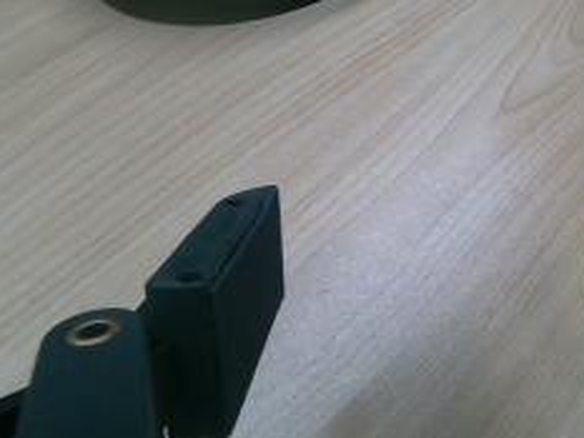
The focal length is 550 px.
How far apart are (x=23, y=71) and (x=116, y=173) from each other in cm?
7.6

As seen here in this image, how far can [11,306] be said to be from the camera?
0.16 metres

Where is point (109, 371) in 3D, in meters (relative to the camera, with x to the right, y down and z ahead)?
(-0.020, 0.017, 0.065)

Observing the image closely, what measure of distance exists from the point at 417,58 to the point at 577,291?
0.337 ft

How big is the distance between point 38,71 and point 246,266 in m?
0.18

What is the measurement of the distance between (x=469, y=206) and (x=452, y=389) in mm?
53

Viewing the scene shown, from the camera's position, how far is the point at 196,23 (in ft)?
0.74

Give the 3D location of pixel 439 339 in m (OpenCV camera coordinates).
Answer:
(0.036, 0.029, 0.129)

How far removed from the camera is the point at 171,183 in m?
0.18

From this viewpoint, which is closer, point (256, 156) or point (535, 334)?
point (535, 334)

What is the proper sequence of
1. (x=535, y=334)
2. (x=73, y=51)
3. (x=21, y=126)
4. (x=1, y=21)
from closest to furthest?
(x=535, y=334), (x=21, y=126), (x=73, y=51), (x=1, y=21)

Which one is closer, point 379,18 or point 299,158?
point 299,158

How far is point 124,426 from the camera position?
5.6cm

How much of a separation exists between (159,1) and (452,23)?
0.377 ft

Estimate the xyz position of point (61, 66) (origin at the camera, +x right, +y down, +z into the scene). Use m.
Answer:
(-0.087, -0.059, 0.223)

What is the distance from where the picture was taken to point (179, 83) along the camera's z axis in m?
0.20

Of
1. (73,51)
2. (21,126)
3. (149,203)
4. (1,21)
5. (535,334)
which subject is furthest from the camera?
(1,21)

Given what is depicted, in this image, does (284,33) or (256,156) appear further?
(284,33)

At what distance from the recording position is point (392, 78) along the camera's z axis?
0.19 metres

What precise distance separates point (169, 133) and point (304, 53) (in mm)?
58

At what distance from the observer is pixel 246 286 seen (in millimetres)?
84

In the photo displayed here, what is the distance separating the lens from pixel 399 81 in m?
0.19

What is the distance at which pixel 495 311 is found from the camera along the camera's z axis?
13.0cm
